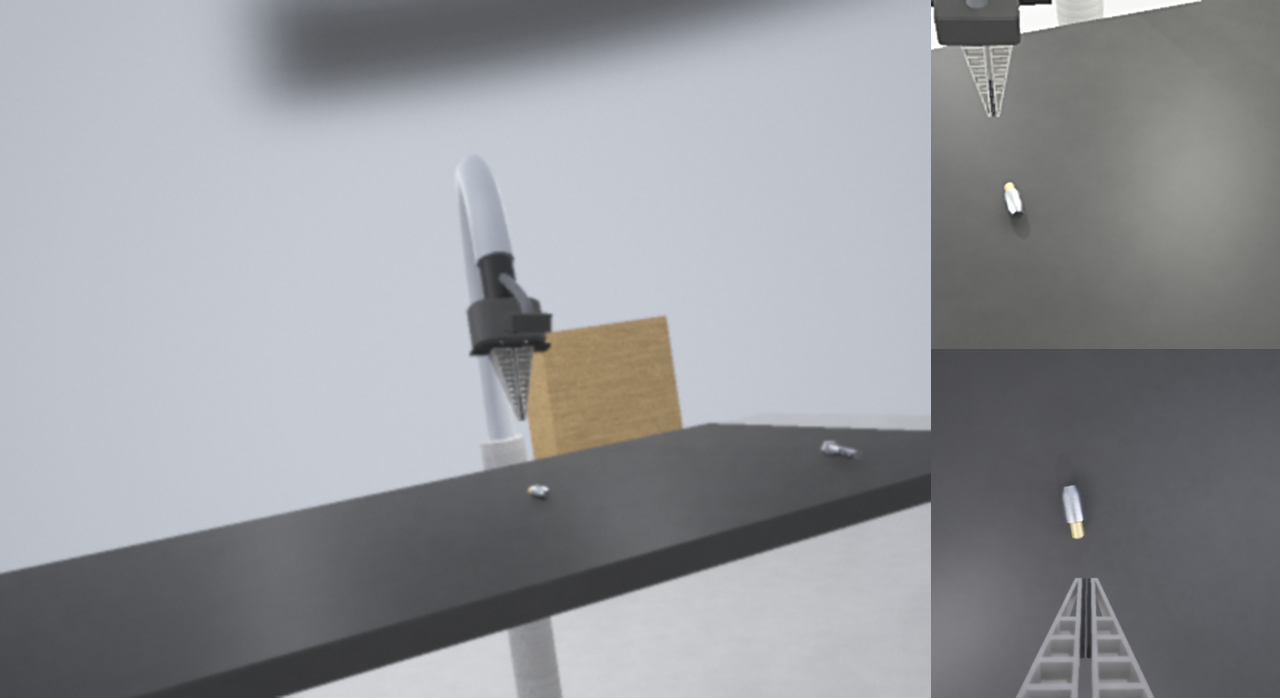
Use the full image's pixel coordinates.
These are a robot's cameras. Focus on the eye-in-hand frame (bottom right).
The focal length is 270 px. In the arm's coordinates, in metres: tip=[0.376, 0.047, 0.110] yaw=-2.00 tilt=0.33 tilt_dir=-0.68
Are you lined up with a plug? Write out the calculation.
Plug: pixel (1073, 509)
Going straight down, the gripper lands at: (1077, 535)
Offset right in the picture ≈ -0.002 m
Offset up in the picture ≈ 0.020 m
Picture right, in the arm's axes = (cos(yaw), sin(yaw)) = (cos(-2.00), sin(-2.00)) = (-0.416, -0.909)
Picture up, in the arm's axes = (-sin(yaw), cos(yaw)) = (0.909, -0.416)
Move = offset right × picture right + offset up × picture up = -0.002 × (-0.416, -0.909) + 0.020 × (0.909, -0.416) = (0.019, -0.007) m
Target = tip + move = (0.376, 0.047) + (0.019, -0.007) = (0.395, 0.040) m
Length of the move = √(0.019² + (-0.007)²) = 0.02025 m
Lined up (within 0.02 m)? 0.02025 ≥ 0.02, so no
